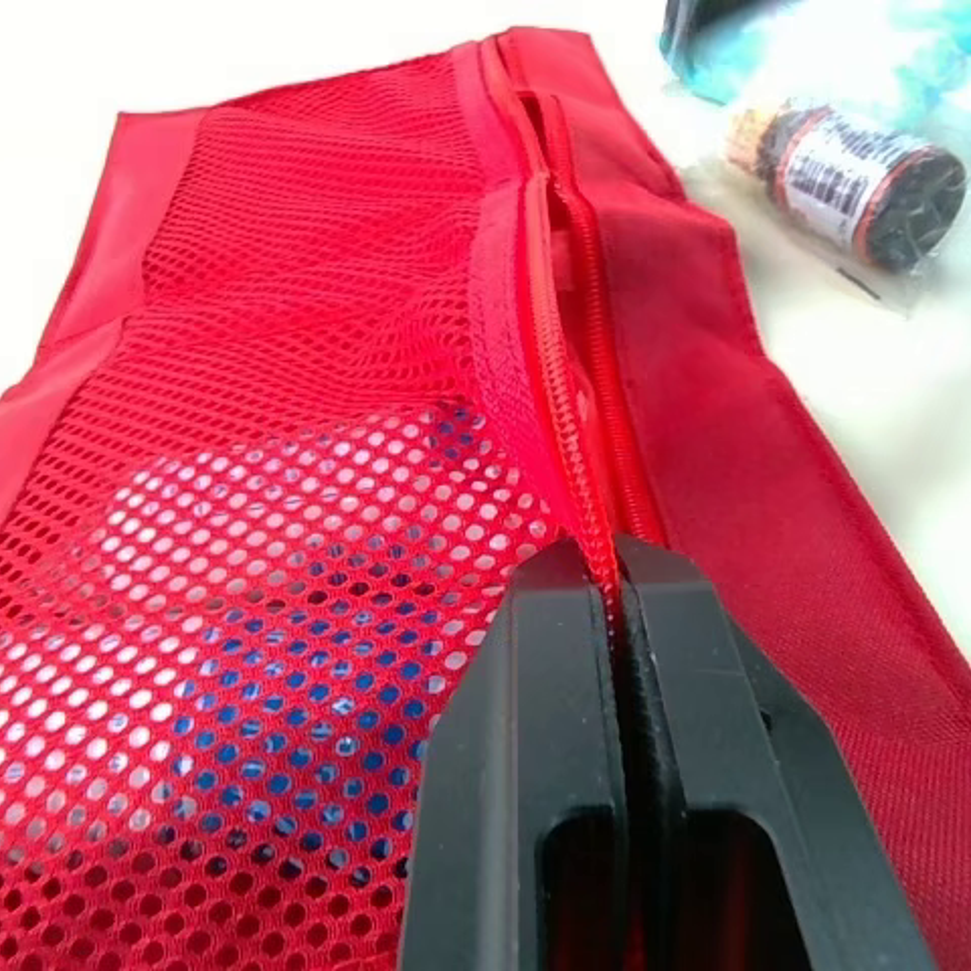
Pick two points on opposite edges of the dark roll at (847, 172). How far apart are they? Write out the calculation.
Actual size ≈ 2.9 cm
Edge pixels: (799, 237), (879, 130)
Size in the image = √((879 − 799)² + (237 − 130)²) = 134 px
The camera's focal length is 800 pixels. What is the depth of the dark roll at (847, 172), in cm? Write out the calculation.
Depth = focal length × actual size / size in the image = 800 × 2.9 / 134 = 17.3 cm
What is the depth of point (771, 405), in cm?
15.7
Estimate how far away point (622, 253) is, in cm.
17.9
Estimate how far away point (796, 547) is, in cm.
13.4
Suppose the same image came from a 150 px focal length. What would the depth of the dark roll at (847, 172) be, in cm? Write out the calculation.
Depth = focal length × actual size / size in the image = 150 × 2.9 / 134 = 3.2 cm
